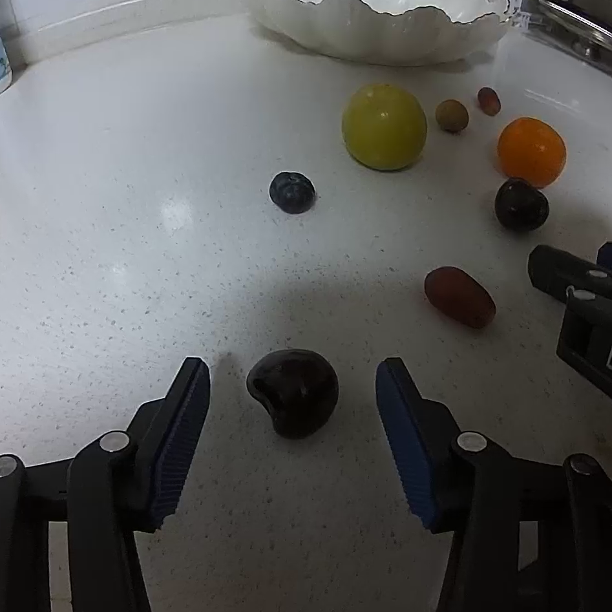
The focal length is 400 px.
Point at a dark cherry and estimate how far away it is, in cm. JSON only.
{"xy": [294, 401], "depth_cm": 11.5}
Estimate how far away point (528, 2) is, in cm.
44.3
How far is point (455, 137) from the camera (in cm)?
24.3
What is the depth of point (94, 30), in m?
0.396
